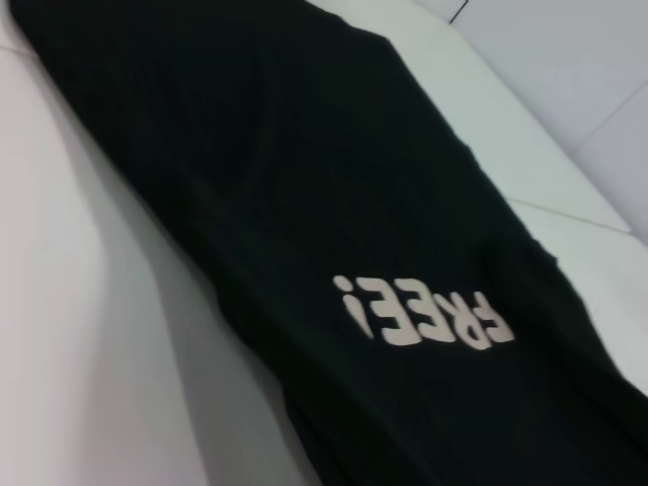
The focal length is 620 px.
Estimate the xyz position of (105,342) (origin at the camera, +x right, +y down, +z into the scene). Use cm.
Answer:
(-8.9, 4.0, 26.1)

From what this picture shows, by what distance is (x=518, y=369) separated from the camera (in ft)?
1.47

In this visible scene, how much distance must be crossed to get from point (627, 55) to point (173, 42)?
0.83 metres

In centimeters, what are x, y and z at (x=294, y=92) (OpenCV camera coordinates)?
(-2.0, -13.4, 53.6)

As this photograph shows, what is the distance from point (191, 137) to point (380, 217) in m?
0.16

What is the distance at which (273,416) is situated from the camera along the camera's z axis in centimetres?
28.6

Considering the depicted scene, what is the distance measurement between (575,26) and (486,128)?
14.49 inches

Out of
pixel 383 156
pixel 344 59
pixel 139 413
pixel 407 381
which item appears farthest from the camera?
pixel 344 59

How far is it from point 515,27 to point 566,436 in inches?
36.52

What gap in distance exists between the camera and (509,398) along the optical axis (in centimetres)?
41.2

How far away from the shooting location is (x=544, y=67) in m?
1.11

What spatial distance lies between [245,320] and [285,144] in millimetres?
195

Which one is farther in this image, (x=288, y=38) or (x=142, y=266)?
(x=288, y=38)

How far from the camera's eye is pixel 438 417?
353 millimetres

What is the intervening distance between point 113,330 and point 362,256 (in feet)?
0.66

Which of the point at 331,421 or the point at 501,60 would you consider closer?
the point at 331,421

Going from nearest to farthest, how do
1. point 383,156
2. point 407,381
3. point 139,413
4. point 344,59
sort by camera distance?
point 139,413
point 407,381
point 383,156
point 344,59

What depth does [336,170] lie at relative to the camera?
49.1 centimetres

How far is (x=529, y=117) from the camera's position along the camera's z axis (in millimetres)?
1078

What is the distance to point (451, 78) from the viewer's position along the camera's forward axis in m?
0.94

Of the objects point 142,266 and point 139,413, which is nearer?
point 139,413

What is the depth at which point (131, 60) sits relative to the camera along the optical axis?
41.4cm

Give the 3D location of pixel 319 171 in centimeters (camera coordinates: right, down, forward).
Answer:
(0.1, -5.8, 47.3)
